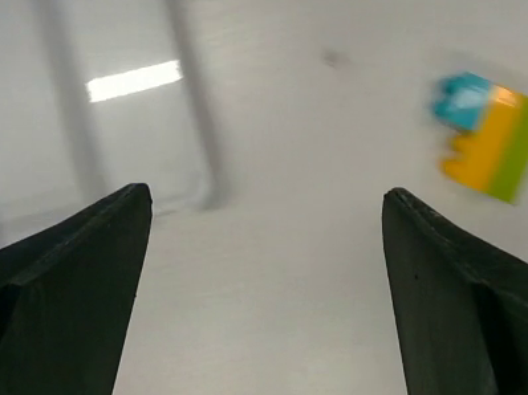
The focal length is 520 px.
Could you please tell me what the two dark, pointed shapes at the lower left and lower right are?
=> The gripper's fingers
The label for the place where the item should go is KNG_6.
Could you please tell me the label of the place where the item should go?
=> KNG_6
how far is the flat white plastic compartment tray at x=63, y=11 away from the gripper tips
Measure in cm. Digits only.
=> 25.9
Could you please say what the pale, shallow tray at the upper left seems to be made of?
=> Plastic
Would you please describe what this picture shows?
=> Two black gripper fingers are held over a pale surface, with a whitish tray at the upper left and a blurry teal, orange and green object at the right.
